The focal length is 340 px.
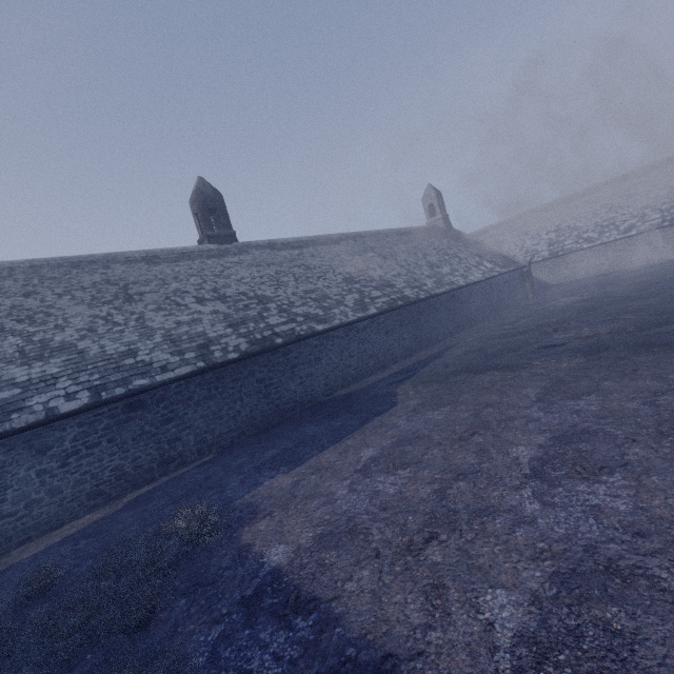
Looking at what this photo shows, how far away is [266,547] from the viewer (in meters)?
5.64

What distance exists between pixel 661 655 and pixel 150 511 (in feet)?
30.7

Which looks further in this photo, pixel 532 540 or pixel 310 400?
pixel 310 400

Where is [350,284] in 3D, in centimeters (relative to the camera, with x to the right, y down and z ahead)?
(74, -295, 1906)

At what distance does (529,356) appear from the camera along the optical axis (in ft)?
40.2

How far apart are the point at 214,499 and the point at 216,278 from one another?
37.1 feet

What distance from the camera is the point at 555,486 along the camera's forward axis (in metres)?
5.12

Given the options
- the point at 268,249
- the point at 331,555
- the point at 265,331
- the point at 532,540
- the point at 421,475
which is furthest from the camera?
the point at 268,249

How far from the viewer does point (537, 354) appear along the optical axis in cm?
1220

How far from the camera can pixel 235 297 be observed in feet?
50.7

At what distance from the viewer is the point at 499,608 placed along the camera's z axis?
353 centimetres

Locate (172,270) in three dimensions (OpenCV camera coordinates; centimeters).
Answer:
(-797, -323, 1630)

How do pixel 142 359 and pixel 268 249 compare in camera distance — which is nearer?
pixel 142 359

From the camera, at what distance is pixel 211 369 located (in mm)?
11672

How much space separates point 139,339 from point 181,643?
33.4 ft

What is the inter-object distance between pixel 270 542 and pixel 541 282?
132 ft

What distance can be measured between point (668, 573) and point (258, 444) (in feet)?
31.9

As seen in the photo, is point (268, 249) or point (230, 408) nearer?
point (230, 408)

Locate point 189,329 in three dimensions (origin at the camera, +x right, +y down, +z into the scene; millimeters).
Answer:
(-5670, -303, 12914)

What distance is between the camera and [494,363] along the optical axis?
12.6m

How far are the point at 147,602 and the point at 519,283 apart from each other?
31.2 m

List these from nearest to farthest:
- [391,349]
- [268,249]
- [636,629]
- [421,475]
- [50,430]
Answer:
[636,629], [421,475], [50,430], [391,349], [268,249]

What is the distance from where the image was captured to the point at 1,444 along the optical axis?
8422mm
